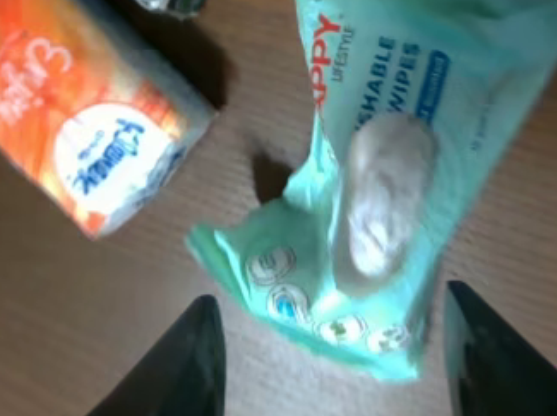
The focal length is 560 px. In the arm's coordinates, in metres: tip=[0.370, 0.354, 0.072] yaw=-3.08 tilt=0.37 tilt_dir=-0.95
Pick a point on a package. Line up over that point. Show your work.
Package: pixel (77, 98)
Spot straight below the gripper: (352, 264)
Gap right in the picture ~ -0.077 m
Gap up in the picture ~ 0.039 m
Picture right, in the arm's axes = (cos(yaw), sin(yaw)) = (cos(-3.08), sin(-3.08)) = (-0.998, -0.062)
Picture up, in the arm's axes = (-sin(yaw), cos(yaw)) = (0.062, -0.998)
Move = gap right * picture right + gap up * picture up = -0.077 * (-0.998, -0.062) + 0.039 * (0.062, -0.998) = (0.079, -0.034) m
Target = tip + move = (0.370, 0.354) + (0.079, -0.034) = (0.449, 0.320) m
Length of the move = sqrt(0.079**2 + (-0.034)**2) = 0.086 m
Already lined up (within 0.02 m)? 0.086 >= 0.02, so no
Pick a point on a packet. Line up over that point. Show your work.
Packet: pixel (436, 50)
Spot straight below the gripper: (352, 264)
Gap right in the picture ~ 0.019 m
Gap up in the picture ~ 0.051 m
Picture right, in the arm's axes = (cos(yaw), sin(yaw)) = (cos(-3.08), sin(-3.08)) = (-0.998, -0.062)
Picture up, in the arm's axes = (-sin(yaw), cos(yaw)) = (0.062, -0.998)
Move = gap right * picture right + gap up * picture up = 0.019 * (-0.998, -0.062) + 0.051 * (0.062, -0.998) = (-0.016, -0.052) m
Target = tip + move = (0.370, 0.354) + (-0.016, -0.052) = (0.354, 0.302) m
Length of the move = sqrt((-0.016)**2 + (-0.052)**2) = 0.054 m
Already lined up (within 0.02 m)? 0.054 >= 0.02, so no
